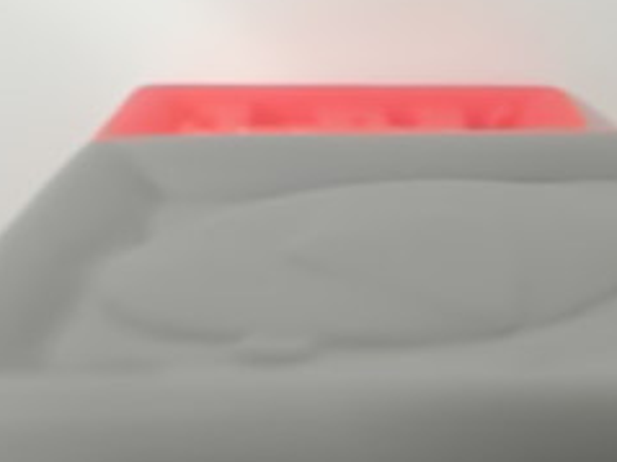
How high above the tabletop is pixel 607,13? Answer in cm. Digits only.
0
